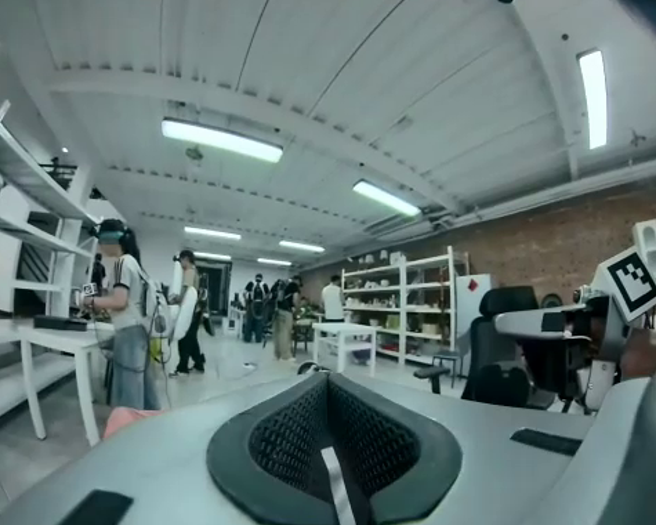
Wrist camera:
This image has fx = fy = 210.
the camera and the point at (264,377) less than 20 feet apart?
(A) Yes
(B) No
(A) Yes
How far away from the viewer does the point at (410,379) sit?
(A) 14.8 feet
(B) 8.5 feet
(B) 8.5 feet
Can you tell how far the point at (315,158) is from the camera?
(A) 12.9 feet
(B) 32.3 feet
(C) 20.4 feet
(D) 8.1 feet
(D) 8.1 feet
